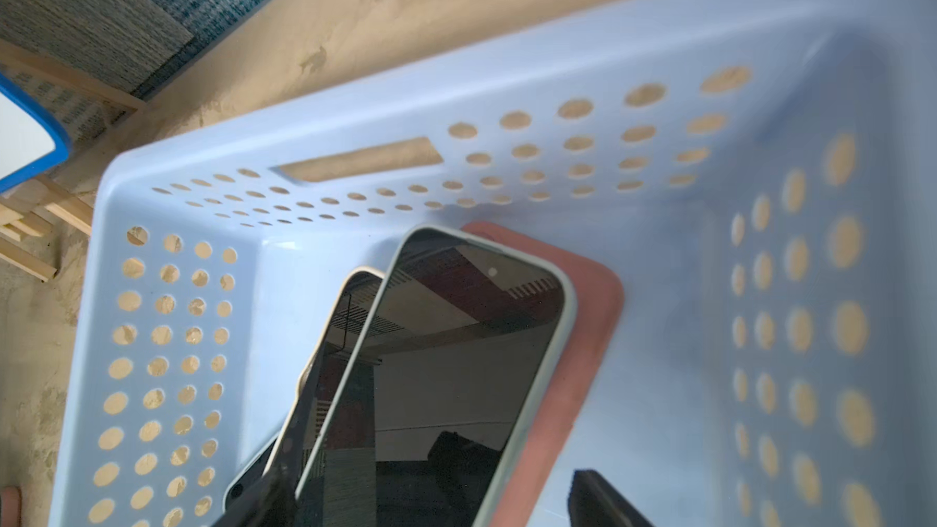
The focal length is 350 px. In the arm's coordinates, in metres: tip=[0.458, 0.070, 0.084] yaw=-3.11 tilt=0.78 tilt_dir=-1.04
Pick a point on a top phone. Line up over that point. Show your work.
Top phone: at (455, 388)
Spot straight below the gripper: (471, 465)
Gap right in the image ≈ -0.006 m
Gap up in the image ≈ 0.024 m
Image right, in the arm's axes = (cos(yaw), sin(yaw)) = (cos(-3.11), sin(-3.11)) = (-1.000, -0.032)
Image up, in the arm's axes = (-sin(yaw), cos(yaw)) = (0.032, -1.000)
Move = gap right × image right + gap up × image up = -0.006 × (-1.000, -0.032) + 0.024 × (0.032, -1.000) = (0.007, -0.024) m
Goal = tip + move = (0.458, 0.070) + (0.007, -0.024) = (0.465, 0.046) m
Length of the move = √(0.007² + (-0.024)²) = 0.025 m
Lined up already (within 0.02 m)? 0.025 ≥ 0.02, so no
